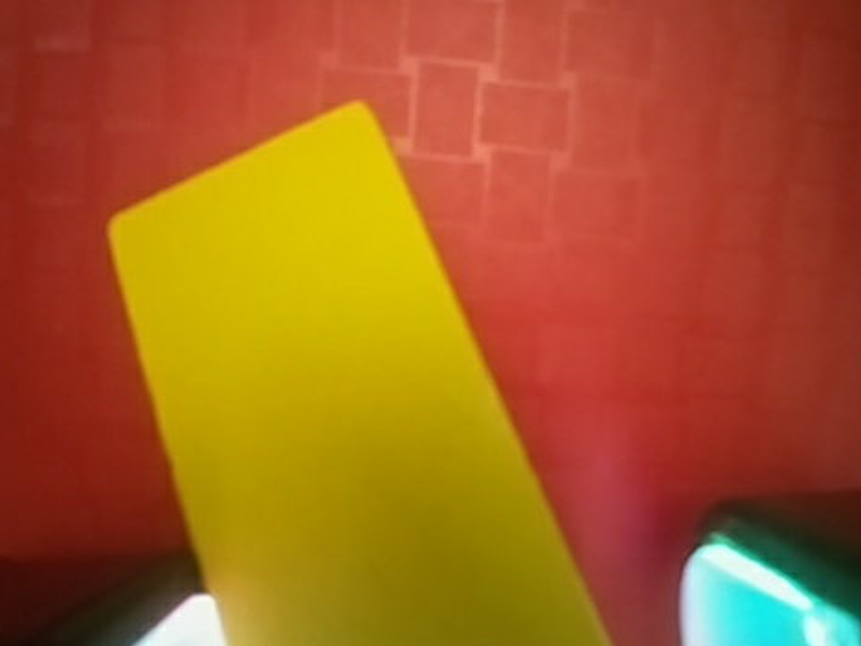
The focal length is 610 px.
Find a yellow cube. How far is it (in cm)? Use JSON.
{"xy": [377, 479], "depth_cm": 6.8}
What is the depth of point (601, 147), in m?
0.074
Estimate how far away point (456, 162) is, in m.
0.073
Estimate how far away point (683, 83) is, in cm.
7.3
